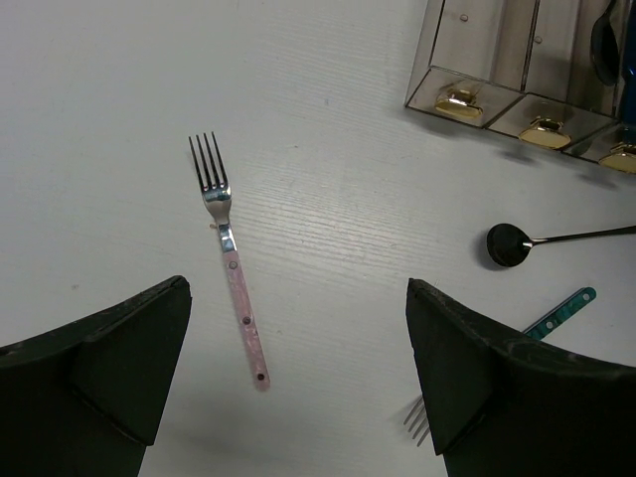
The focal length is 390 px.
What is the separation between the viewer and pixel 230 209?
33.5 centimetres

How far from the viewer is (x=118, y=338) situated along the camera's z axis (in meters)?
0.10

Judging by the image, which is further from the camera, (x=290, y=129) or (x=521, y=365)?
(x=290, y=129)

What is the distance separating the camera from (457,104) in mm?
333

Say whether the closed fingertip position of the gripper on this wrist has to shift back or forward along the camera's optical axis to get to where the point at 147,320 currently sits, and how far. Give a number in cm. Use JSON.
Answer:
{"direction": "back", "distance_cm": 3.7}

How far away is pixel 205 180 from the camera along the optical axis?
0.34m

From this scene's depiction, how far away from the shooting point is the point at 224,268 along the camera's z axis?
328 millimetres

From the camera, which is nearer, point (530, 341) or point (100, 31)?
point (530, 341)

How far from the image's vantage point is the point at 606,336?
0.35m

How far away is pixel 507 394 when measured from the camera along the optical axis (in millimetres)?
71

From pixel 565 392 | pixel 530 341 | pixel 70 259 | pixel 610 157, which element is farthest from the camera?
pixel 610 157

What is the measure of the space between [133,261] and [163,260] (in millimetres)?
24

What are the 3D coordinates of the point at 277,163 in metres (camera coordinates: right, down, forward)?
(-0.029, -0.070, 0.346)

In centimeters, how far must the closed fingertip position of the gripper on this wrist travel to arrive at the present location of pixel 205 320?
19.5

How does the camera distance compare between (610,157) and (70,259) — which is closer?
(70,259)

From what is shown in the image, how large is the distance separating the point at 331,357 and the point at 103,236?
21.5 centimetres

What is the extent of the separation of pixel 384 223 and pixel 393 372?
12.8cm

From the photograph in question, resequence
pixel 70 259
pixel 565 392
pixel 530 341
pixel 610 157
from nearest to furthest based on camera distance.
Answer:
pixel 565 392 → pixel 530 341 → pixel 70 259 → pixel 610 157

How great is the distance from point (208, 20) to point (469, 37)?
25.4 centimetres

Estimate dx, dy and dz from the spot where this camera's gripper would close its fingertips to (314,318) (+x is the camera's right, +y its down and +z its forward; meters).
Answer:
(0.009, 0.047, 0.179)

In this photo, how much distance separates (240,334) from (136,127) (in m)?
0.20

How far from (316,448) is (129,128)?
0.31 meters

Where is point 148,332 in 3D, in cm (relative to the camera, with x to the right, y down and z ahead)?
(-4.7, 2.6, 11.3)

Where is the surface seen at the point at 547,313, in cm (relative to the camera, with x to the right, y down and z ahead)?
(21.1, 6.4, 34.5)

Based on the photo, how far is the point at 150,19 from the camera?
35.6cm

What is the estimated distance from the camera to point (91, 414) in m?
0.09

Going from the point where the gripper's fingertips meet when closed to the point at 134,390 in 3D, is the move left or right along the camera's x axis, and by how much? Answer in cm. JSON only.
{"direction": "left", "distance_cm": 4.2}
